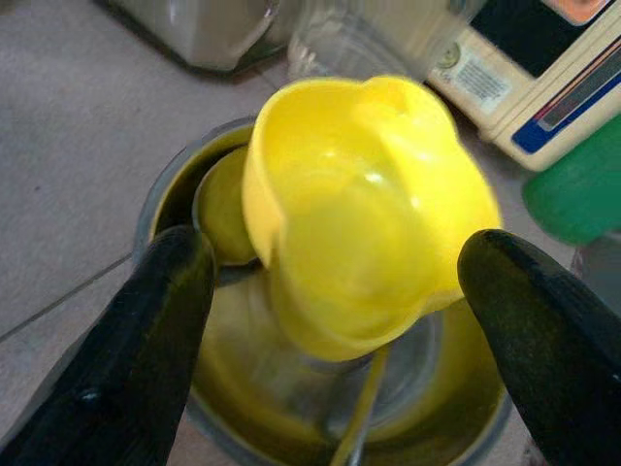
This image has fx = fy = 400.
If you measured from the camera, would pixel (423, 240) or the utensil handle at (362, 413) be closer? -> The utensil handle at (362, 413).
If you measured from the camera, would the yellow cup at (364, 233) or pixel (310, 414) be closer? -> Pixel (310, 414).
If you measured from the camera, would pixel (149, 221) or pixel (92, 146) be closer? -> Pixel (149, 221).
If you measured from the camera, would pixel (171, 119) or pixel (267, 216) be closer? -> Pixel (267, 216).
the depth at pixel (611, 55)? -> 20.0 centimeters.
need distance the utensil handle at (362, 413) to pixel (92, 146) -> 16.2 centimeters.
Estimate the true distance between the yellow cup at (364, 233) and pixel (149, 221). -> 9.2 centimeters.
